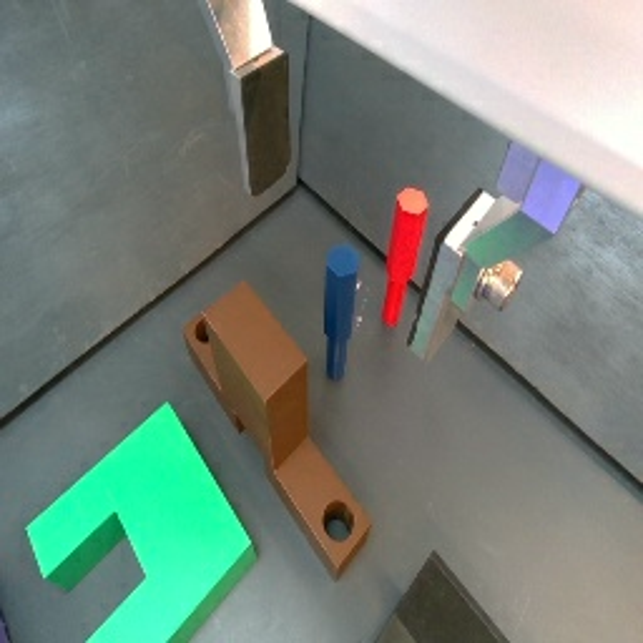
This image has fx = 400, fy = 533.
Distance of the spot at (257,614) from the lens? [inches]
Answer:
10 in
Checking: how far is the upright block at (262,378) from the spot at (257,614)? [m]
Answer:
0.12 m
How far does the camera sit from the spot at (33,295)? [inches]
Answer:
12 in
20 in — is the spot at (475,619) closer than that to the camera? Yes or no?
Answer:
Yes
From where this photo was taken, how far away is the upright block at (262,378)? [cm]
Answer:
21 cm
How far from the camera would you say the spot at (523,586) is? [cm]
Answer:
26 cm
